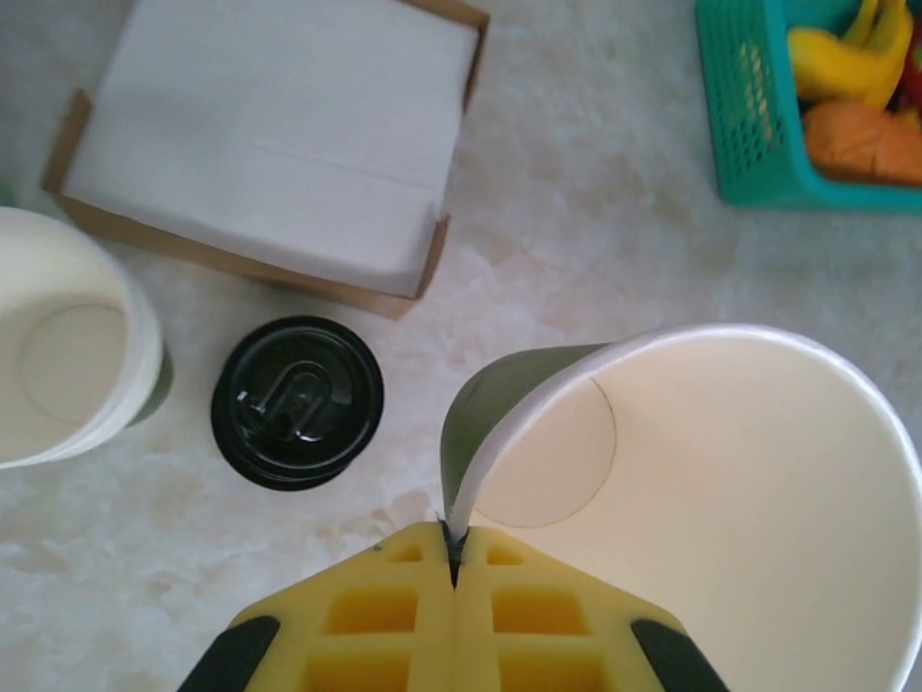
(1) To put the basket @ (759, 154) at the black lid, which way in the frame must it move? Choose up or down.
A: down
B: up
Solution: A
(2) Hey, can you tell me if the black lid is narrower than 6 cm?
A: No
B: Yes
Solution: A
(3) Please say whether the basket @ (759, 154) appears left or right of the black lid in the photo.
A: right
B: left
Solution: A
